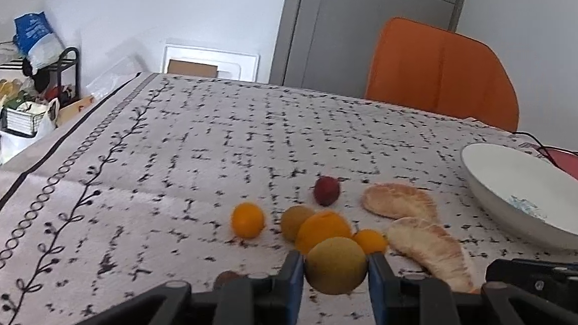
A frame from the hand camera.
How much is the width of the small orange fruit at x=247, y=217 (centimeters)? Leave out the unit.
2.3

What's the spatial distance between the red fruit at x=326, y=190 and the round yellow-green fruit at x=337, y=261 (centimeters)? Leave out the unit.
16.9

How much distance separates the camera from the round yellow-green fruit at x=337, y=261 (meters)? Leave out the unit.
0.145

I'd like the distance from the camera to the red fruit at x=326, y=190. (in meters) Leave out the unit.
0.313

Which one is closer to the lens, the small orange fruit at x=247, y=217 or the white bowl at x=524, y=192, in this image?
small orange fruit

